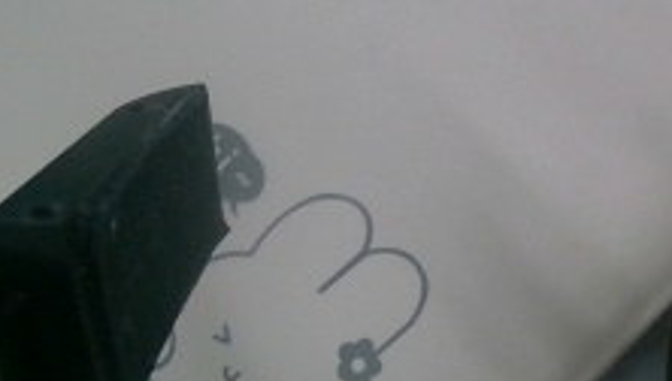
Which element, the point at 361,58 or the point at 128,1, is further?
the point at 128,1

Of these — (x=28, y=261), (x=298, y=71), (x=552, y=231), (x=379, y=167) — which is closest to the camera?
(x=28, y=261)

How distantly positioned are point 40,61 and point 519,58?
16.1 cm

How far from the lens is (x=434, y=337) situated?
0.523 feet

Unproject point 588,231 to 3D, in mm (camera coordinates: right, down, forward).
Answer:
(63, 10, 158)

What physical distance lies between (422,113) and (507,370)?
7.5 cm

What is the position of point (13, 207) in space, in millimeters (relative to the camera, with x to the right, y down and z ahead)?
(-33, 2, 75)

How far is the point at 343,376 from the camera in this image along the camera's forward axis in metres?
0.162

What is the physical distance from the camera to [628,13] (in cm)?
18.2

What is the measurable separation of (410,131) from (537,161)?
1.46 inches

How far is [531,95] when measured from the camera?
17.9 centimetres

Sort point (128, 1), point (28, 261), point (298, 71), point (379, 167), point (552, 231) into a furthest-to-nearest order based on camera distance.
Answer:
point (128, 1)
point (298, 71)
point (379, 167)
point (552, 231)
point (28, 261)

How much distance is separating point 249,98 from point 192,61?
27 mm

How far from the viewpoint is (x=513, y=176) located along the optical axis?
17.0cm

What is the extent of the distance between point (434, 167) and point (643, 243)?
0.058 meters

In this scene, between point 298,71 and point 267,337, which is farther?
point 298,71

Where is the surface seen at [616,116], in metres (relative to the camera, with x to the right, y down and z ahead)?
(0.076, -0.020, 0.169)

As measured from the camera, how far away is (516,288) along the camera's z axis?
0.519 feet

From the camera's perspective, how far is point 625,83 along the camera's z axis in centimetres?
17.2

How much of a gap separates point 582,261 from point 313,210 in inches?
2.86

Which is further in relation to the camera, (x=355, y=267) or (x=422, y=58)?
(x=422, y=58)

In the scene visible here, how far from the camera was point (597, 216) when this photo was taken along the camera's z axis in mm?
159

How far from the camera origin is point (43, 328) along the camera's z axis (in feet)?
0.249
